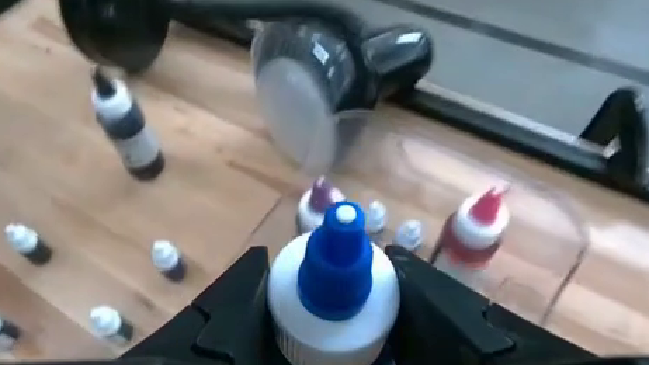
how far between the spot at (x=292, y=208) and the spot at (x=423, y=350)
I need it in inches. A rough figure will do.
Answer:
13
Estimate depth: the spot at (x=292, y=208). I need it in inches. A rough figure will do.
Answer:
16
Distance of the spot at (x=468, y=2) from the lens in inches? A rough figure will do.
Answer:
76
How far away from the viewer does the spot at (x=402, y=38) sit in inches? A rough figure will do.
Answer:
16
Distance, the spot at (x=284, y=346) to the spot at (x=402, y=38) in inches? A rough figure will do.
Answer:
14
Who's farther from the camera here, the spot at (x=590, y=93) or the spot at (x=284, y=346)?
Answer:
spot at (x=590, y=93)
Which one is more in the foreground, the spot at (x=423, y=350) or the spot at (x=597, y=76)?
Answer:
spot at (x=423, y=350)
